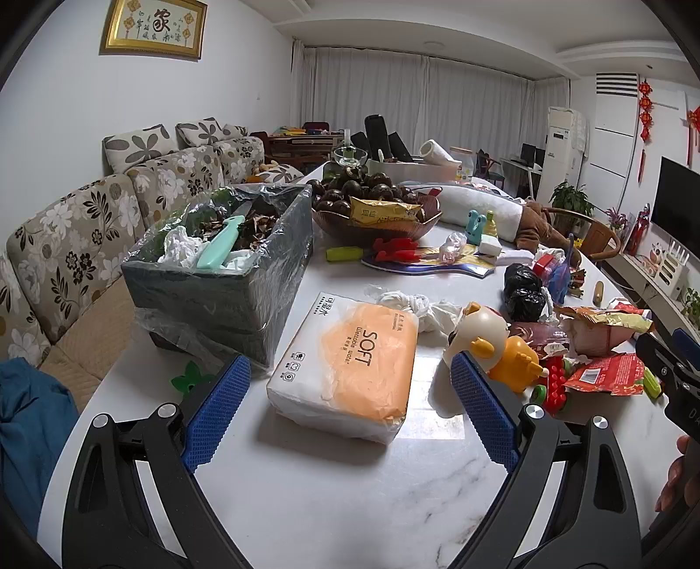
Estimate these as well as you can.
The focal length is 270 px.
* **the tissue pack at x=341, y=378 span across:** 0.089 meters
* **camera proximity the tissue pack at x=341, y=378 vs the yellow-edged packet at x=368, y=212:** the tissue pack
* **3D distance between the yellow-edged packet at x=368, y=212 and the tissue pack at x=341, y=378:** 0.223 meters
